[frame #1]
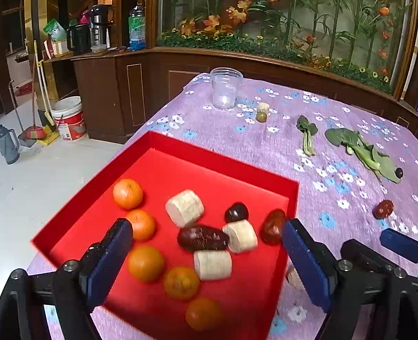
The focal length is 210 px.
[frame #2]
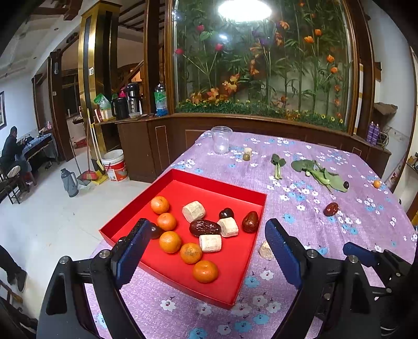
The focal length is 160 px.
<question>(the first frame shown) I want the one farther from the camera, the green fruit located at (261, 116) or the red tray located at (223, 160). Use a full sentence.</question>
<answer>Between the green fruit located at (261, 116) and the red tray located at (223, 160), the object deeper in the scene is the green fruit.</answer>
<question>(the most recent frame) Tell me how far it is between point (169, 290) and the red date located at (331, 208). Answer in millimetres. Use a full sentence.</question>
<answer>The distance of point (169, 290) from the red date located at (331, 208) is about 359 mm.</answer>
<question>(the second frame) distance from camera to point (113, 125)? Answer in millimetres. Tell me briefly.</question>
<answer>In camera coordinates, point (113, 125) has a depth of 1797 mm.</answer>
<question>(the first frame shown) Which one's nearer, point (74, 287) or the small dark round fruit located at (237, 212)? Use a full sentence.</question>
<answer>Depth-wise, of point (74, 287) and the small dark round fruit located at (237, 212), the nearer is point (74, 287).</answer>
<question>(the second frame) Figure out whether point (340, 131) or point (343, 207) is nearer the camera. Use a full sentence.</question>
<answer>Of point (343, 207) and point (340, 131), the shallower in depth is point (343, 207).</answer>
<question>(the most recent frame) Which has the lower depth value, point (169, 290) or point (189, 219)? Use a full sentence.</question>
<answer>Of the two, point (169, 290) and point (189, 219), the one nearest the camera is point (169, 290).</answer>
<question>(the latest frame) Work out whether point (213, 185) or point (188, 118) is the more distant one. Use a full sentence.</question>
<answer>Between point (213, 185) and point (188, 118), the object deeper in the scene is point (188, 118).</answer>
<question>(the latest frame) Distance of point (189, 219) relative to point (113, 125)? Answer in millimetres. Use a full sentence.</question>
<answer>The direct distance between point (113, 125) and point (189, 219) works out to 2091 mm.</answer>
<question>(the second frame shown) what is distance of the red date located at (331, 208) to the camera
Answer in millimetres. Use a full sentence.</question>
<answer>The scene depth at the red date located at (331, 208) is 280 mm.</answer>
